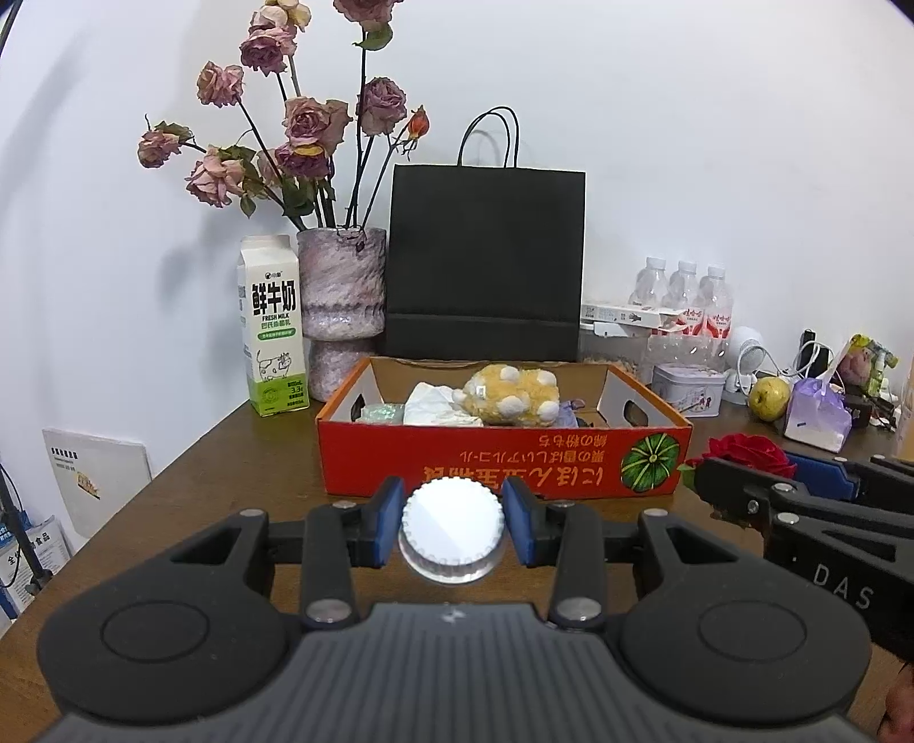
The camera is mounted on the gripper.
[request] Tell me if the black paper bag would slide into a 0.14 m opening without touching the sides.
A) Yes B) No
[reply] B
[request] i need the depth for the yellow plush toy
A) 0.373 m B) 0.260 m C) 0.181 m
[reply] A
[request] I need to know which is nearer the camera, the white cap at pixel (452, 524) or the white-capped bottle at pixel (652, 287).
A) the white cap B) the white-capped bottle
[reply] A
